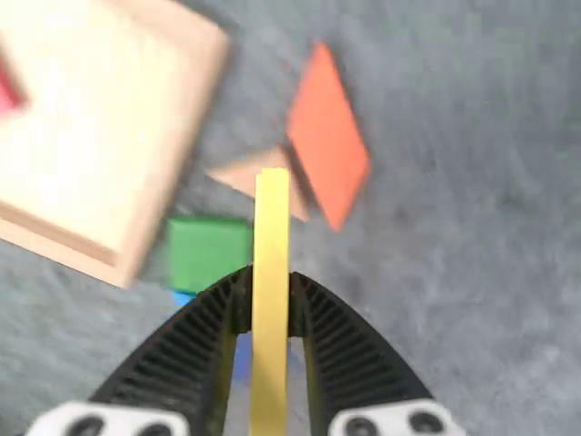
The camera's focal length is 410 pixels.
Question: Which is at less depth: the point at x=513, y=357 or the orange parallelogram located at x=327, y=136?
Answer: the orange parallelogram located at x=327, y=136

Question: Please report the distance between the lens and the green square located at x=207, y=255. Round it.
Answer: 0.20 meters

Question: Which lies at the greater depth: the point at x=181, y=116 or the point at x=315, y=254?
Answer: the point at x=315, y=254

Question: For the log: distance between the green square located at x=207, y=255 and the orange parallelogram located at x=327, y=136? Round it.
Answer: 0.08 meters

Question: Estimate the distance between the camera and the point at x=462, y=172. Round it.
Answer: 0.19 meters

